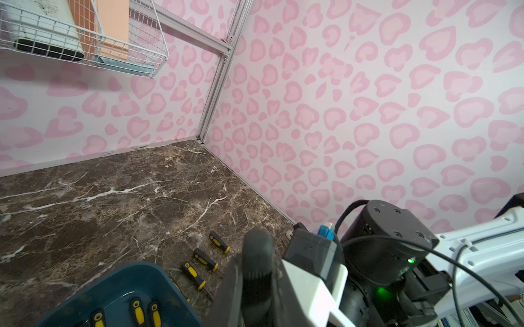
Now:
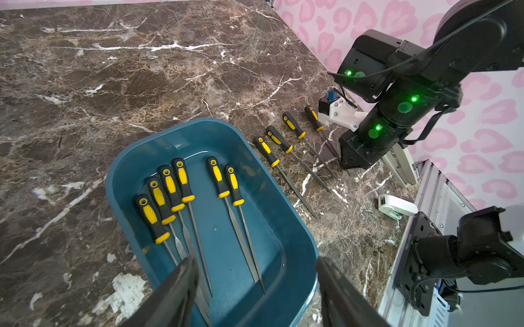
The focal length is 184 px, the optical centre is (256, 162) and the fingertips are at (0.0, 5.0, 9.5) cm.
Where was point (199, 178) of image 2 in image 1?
[120, 324]
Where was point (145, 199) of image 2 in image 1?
out of view
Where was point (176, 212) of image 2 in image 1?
out of view
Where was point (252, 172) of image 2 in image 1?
[176, 302]
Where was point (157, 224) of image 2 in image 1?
out of view
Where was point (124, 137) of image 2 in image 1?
[37, 300]
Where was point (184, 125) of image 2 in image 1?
[108, 276]
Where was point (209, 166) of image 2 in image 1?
[132, 309]
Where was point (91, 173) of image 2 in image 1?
out of view
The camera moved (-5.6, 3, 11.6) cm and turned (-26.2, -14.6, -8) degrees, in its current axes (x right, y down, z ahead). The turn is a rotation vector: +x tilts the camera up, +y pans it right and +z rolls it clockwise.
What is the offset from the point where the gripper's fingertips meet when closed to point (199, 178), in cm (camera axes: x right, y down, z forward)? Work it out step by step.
Same point in image 1: (120, 324)
Lens distortion: small, but non-square pixels can throw off triangulation
Depth ≈ 27.5 cm
Right of the camera ≈ -8.4 cm
Down from the camera ≈ 2.2 cm
From the fingertips = (right, down, depth) − fingertips = (-8.4, 2.2, 27.5) − (0.0, 5.0, 9.5) = (-8.4, -2.8, 18.0) cm
Would closing now pinch that exact spot? no
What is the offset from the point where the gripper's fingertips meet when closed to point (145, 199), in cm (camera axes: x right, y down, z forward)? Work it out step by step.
Same point in image 1: out of view, so can't triangulate
Depth ≈ 22.8 cm
Right of the camera ≈ -13.7 cm
Down from the camera ≈ 4.2 cm
From the fingertips = (right, down, depth) − fingertips = (-13.7, 4.2, 22.8) − (0.0, 5.0, 9.5) = (-13.7, -0.8, 13.3) cm
Would closing now pinch that exact spot? no
